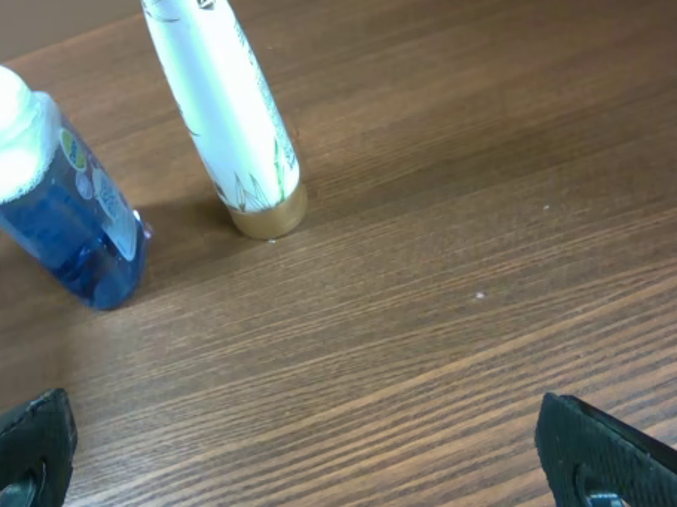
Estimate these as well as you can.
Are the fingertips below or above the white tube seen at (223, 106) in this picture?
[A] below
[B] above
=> [A] below
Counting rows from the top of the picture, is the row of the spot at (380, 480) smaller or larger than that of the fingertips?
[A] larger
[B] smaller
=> [A] larger
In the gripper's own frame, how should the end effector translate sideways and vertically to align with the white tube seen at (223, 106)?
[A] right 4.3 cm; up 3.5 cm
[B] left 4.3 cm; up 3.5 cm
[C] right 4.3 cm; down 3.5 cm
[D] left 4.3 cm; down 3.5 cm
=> [B] left 4.3 cm; up 3.5 cm
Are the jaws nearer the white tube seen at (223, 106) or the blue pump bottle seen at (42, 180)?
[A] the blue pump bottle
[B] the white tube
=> [B] the white tube
